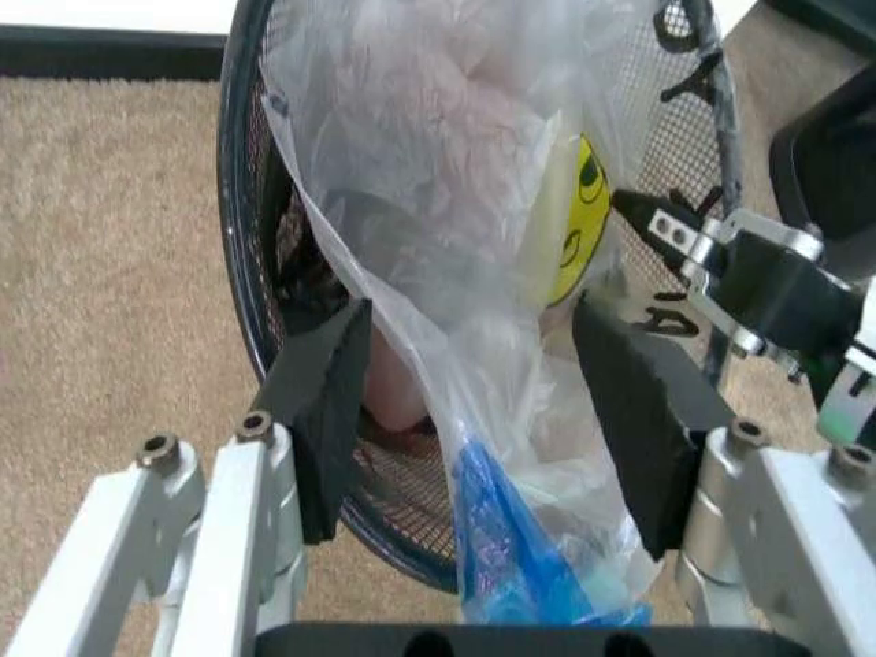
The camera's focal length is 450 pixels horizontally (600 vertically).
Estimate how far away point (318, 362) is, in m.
0.102
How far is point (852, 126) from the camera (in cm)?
64.0
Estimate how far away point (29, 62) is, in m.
0.431
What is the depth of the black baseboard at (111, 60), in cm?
43.0
